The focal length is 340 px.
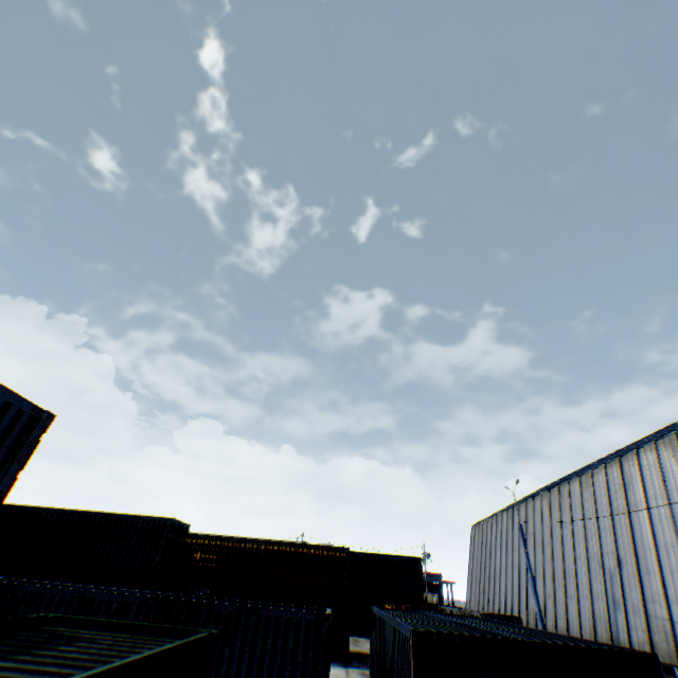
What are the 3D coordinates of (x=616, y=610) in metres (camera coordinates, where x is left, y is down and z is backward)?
(-15.07, 14.78, -18.44)

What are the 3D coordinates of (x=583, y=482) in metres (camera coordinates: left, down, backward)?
(-17.26, 10.15, -23.97)

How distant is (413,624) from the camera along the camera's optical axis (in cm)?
1004

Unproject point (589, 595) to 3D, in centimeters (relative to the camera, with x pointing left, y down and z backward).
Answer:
(-1514, 1552, -2048)

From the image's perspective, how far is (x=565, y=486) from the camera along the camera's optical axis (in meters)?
26.0

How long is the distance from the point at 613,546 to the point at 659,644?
4642mm

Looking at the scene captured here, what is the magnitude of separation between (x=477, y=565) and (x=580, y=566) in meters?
20.7

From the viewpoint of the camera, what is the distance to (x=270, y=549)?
79.6ft

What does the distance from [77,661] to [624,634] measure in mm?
25588

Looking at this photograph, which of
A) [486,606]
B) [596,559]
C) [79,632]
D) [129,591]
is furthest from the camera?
[486,606]

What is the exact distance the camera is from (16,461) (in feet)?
19.8

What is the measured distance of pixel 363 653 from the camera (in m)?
24.0

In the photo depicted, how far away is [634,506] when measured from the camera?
18984mm

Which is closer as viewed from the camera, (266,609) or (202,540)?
(266,609)

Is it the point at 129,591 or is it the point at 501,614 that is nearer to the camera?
the point at 129,591

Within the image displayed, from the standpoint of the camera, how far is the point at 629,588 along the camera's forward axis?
17.9 meters

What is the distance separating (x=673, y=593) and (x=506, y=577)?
1920 cm

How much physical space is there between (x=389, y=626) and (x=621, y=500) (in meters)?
17.5

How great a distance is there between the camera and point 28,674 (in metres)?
2.65

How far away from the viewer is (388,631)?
11.3m

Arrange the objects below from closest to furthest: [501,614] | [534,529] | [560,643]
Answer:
[560,643]
[501,614]
[534,529]

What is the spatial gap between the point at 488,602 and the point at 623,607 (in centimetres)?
2021

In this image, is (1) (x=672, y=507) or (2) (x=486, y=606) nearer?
(1) (x=672, y=507)
